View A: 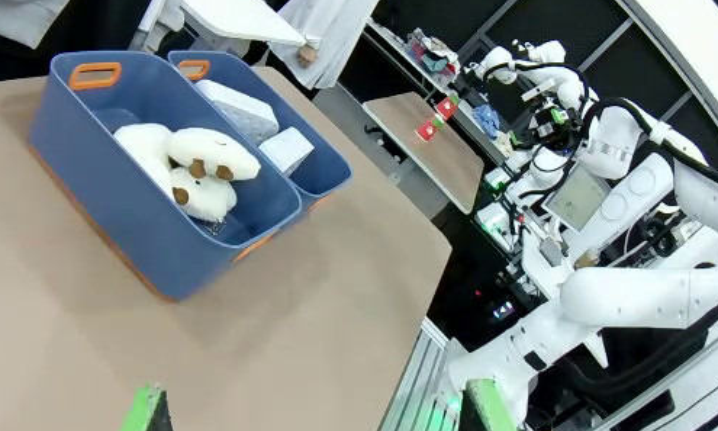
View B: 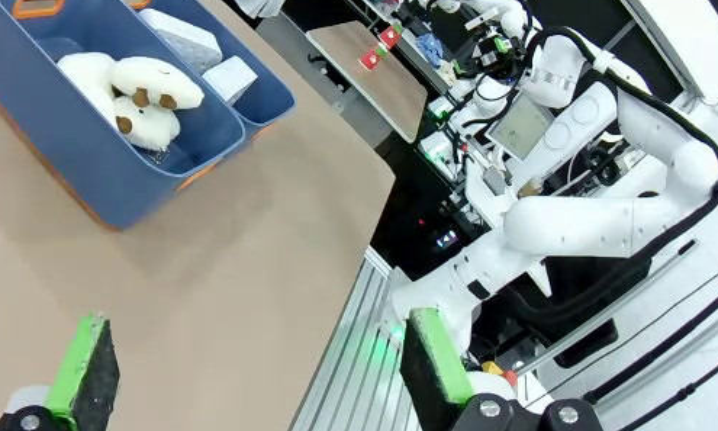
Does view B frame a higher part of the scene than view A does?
No

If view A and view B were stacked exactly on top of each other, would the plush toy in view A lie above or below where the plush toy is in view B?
Below

